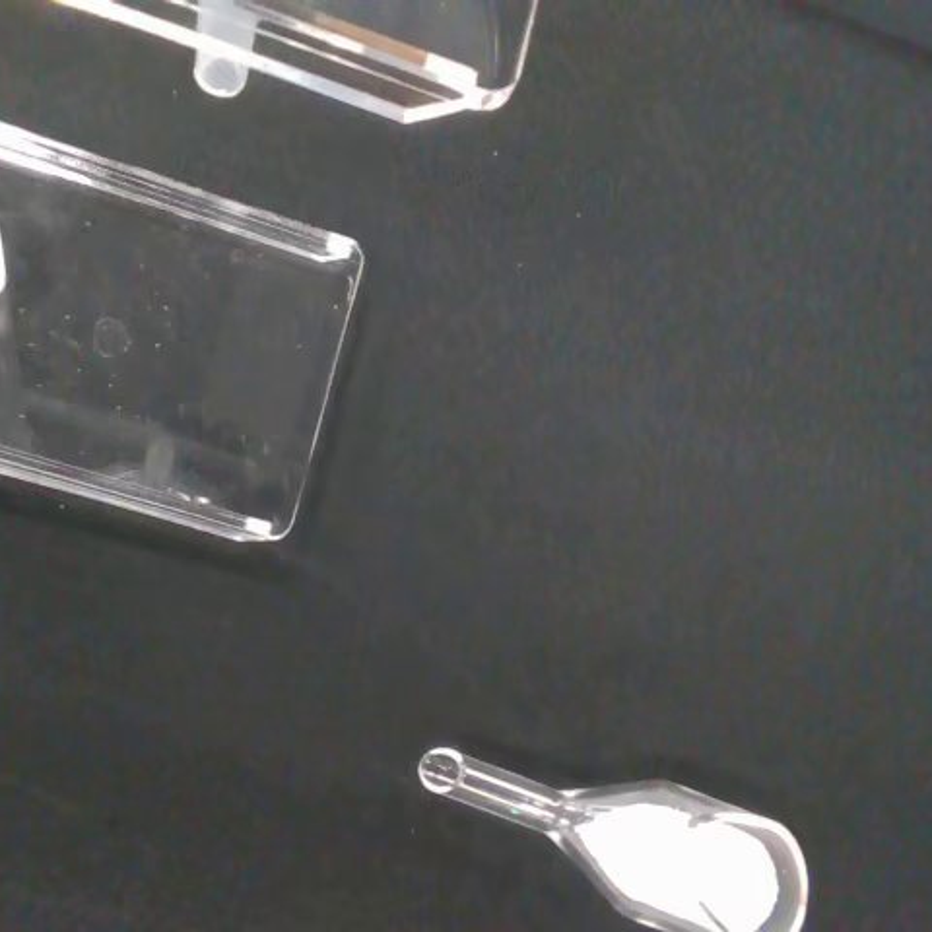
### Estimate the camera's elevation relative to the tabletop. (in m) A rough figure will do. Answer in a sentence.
The camera is at 0.31 m.

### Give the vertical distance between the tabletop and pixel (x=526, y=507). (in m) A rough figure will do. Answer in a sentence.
It's 0.00 m up.

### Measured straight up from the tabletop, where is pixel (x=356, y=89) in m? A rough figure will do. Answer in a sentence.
It's 0.18 m up.

